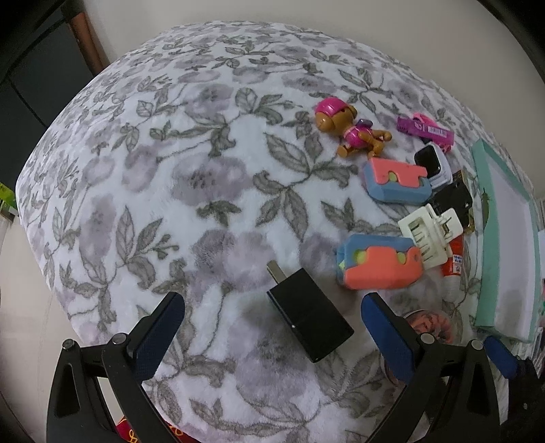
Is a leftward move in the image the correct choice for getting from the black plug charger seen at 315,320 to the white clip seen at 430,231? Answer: No
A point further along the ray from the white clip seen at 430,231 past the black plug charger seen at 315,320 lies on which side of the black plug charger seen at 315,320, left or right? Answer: Left
